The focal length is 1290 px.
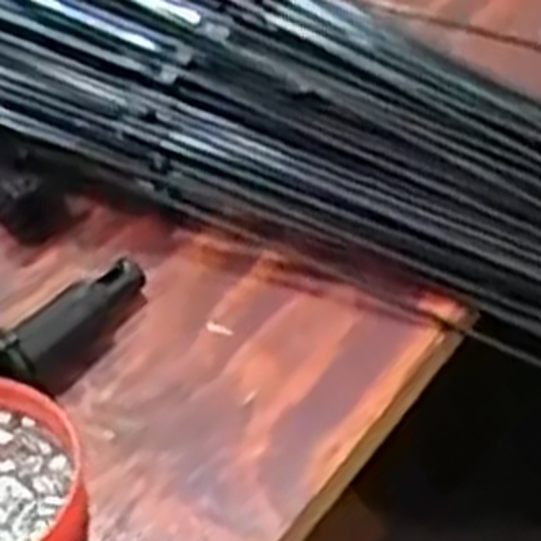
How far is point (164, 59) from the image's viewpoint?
0.522 meters

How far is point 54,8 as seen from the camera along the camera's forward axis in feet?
1.786

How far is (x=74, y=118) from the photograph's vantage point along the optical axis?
511mm

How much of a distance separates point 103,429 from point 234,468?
4.8 cm

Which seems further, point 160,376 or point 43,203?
point 43,203

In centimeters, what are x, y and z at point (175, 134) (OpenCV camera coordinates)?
(-3.6, -5.2, 50.3)

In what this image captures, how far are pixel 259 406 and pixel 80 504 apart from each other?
68 mm

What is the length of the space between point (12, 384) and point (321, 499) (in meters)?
0.107

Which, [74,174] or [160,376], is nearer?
[160,376]

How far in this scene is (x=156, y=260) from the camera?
0.493 metres

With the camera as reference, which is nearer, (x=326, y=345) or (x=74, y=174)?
(x=326, y=345)

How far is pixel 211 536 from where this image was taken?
15.64 inches

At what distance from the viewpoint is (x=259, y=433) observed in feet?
1.397

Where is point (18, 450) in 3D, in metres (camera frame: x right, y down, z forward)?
(-0.080, 0.058, 0.421)

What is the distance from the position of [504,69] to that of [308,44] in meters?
0.097

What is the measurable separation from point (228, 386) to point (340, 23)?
178mm

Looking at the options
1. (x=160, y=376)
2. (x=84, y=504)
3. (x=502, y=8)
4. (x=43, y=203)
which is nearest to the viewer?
(x=84, y=504)

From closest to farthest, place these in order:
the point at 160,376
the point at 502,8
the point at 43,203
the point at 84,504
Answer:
the point at 84,504 < the point at 160,376 < the point at 43,203 < the point at 502,8

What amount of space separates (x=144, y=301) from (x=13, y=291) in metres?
0.048

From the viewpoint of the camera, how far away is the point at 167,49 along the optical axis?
525 millimetres

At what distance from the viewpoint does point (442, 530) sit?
1.274m

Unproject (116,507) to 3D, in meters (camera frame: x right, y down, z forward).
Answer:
(-0.048, 0.074, 0.406)

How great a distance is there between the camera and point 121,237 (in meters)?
0.503
